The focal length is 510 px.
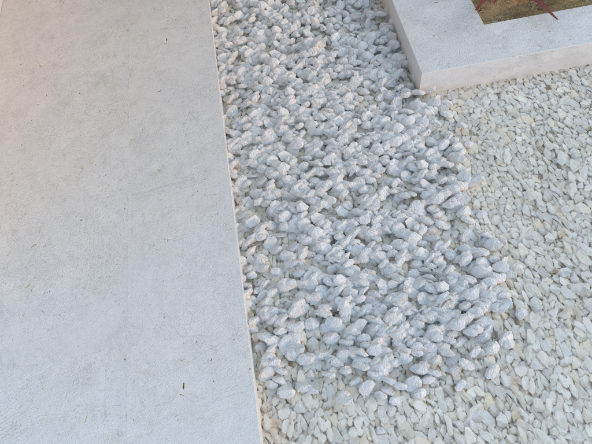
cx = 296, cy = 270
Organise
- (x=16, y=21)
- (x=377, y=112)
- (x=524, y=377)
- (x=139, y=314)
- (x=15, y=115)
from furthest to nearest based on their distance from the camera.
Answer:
1. (x=16, y=21)
2. (x=15, y=115)
3. (x=377, y=112)
4. (x=139, y=314)
5. (x=524, y=377)

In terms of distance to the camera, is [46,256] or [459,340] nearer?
[459,340]

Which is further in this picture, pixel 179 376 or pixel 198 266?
pixel 198 266

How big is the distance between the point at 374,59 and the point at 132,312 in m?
1.49

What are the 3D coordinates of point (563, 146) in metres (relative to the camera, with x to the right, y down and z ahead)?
(1.03, -0.48, 1.96)

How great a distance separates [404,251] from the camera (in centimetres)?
177

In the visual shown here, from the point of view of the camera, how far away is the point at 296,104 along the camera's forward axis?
2160 millimetres

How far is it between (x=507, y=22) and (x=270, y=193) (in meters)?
1.27

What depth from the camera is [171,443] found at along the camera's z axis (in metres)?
1.51

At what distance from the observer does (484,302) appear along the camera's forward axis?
5.42 ft

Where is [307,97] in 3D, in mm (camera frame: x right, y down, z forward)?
(51, -740, 2185)

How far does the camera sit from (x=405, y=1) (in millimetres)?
2289

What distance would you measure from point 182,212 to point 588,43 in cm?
176

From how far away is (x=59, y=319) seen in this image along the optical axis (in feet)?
5.72

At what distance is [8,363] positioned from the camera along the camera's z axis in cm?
168

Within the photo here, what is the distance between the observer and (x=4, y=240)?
193cm

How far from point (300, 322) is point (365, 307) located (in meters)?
0.22

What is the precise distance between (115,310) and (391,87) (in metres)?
1.44

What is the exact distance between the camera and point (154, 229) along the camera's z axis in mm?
1888

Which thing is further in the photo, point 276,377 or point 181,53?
point 181,53

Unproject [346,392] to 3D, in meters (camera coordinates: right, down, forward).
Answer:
(0.15, 0.37, 1.56)

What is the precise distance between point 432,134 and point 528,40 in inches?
22.7

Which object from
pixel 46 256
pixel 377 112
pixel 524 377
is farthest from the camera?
pixel 377 112
